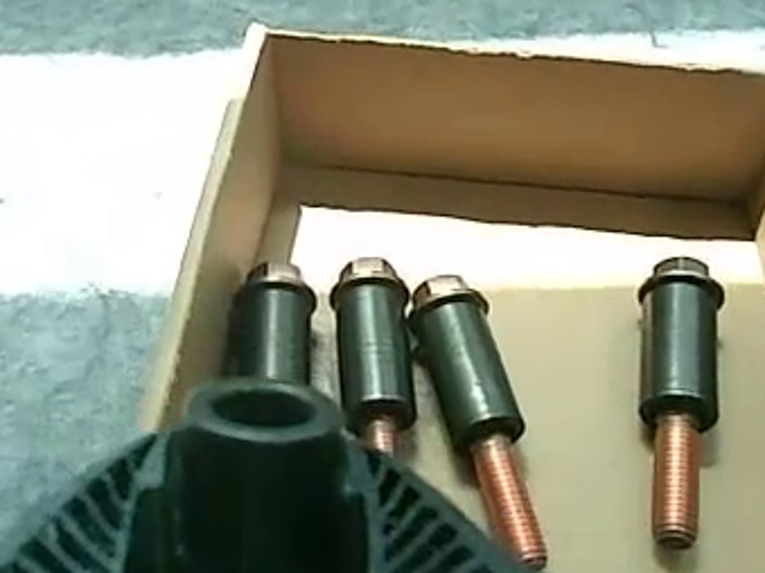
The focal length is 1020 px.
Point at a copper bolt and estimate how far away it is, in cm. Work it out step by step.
Location: (678, 438)
Endpoints: (674, 549), (678, 414)
Span in pixels = sqrt((678 - 674)**2 + (549 - 414)**2) = 135 px
Real span ~ 3.1 cm
Depth = focal length * real span / span in pixels = 1020 * 3.1 / 135 = 23.4 cm
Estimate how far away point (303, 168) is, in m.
0.305
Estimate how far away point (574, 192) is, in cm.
29.9
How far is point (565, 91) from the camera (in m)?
0.274
